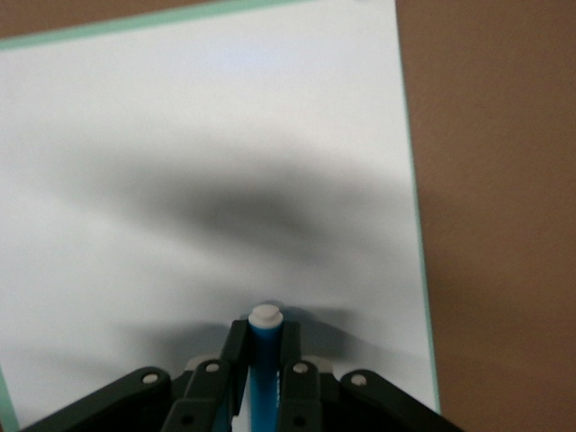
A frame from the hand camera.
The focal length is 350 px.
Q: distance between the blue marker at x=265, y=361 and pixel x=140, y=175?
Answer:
100 millimeters
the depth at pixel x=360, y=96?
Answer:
155 millimeters
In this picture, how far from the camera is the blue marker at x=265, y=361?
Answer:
150 millimeters
